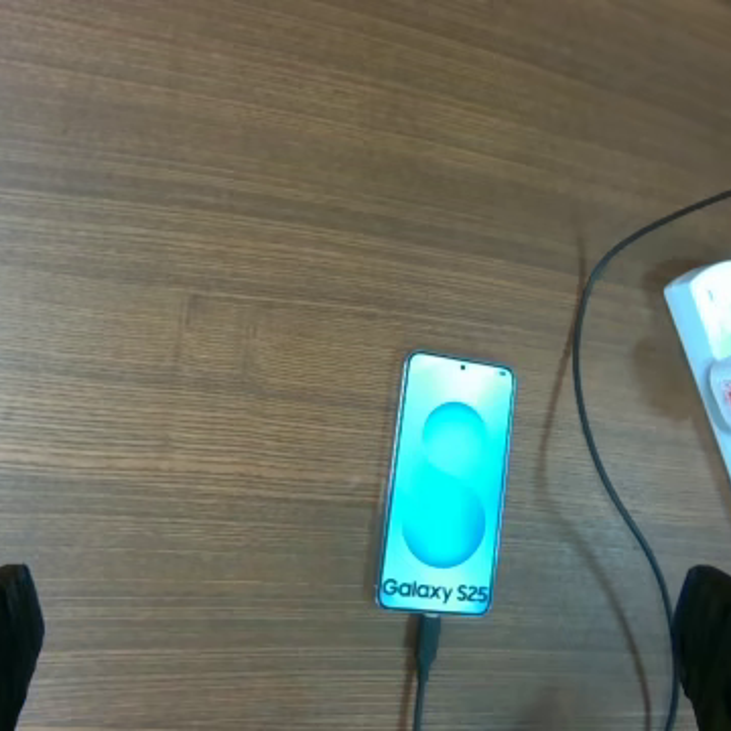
The side offset from the fingertips to the phone works out to 4.7 cm right.
The forward distance from the fingertips along the gripper's axis to the socket is 33.1 cm.
The lateral offset of the socket from the gripper fingertips is 23.4 cm right.
The fingertips would draw level with the phone after a forward move of 23.9 cm.
